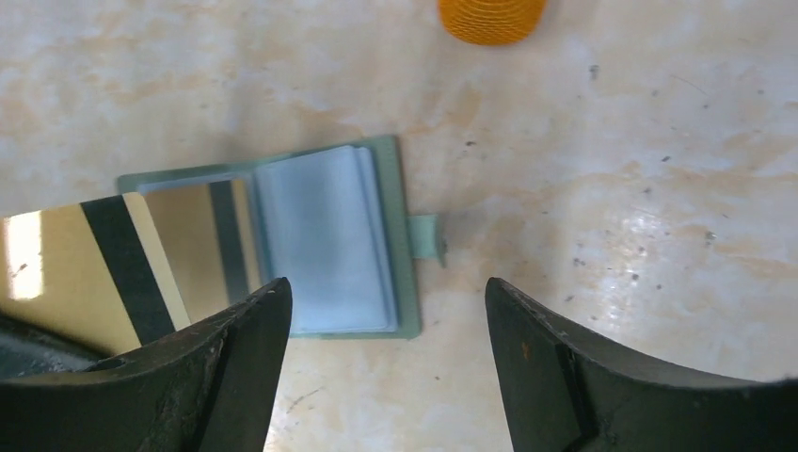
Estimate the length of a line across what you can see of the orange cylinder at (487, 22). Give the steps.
Physical span ≈ 3.6 cm
Edges: (442, 22), (537, 22)
Apparent span = 537 - 442 = 95 px
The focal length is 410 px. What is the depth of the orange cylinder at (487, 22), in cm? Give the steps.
Depth = focal length · physical span / apparent span = 410 · 3.6 / 95 = 15.5 cm
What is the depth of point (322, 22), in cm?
20.8
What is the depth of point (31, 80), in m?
0.280
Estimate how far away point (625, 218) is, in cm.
17.6
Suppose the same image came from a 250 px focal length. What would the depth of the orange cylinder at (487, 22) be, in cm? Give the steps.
Depth = focal length · physical span / apparent span = 250 · 3.6 / 95 = 9.5 cm
